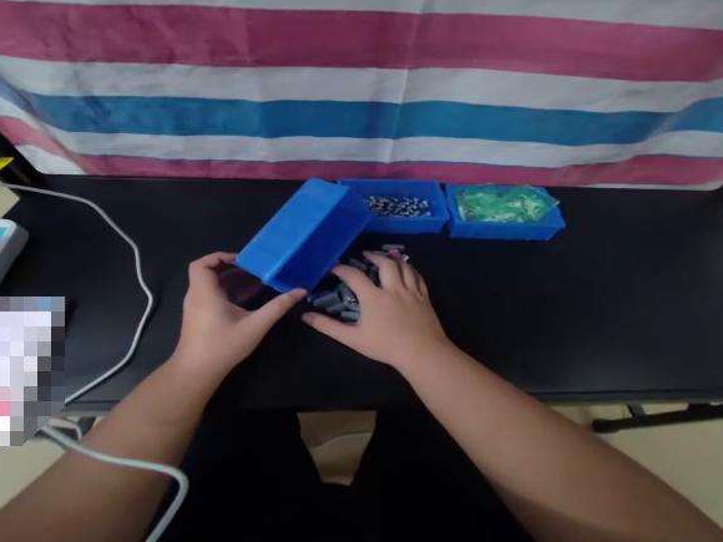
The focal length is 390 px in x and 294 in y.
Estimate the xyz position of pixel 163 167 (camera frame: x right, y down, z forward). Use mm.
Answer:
(-301, -205, 561)

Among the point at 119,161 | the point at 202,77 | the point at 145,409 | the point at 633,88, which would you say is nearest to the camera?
the point at 145,409

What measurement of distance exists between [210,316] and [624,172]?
0.717m

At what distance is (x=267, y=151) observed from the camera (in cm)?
51.2

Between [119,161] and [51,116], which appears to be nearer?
[51,116]

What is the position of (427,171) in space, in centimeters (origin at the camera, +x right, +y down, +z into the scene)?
(10.4, -20.5, 58.5)

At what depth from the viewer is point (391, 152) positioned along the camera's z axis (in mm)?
533

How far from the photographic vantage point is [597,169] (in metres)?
0.618

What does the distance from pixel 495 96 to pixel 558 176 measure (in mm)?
272

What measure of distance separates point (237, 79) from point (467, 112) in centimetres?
28.7

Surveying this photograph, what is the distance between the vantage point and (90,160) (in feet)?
1.810

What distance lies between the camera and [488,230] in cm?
50.8

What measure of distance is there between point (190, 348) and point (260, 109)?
353 millimetres

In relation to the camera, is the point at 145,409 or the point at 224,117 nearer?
the point at 145,409

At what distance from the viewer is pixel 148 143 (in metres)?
0.494

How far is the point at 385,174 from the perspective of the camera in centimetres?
57.4

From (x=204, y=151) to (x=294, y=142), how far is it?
12.9 centimetres

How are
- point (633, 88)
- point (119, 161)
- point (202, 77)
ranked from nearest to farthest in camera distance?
point (202, 77)
point (633, 88)
point (119, 161)

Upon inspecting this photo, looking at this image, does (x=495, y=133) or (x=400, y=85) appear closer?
(x=400, y=85)

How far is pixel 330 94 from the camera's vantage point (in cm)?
41.1

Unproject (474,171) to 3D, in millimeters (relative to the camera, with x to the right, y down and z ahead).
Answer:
(182, -211, 597)

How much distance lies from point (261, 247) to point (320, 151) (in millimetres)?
243

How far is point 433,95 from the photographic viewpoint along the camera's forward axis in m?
0.424
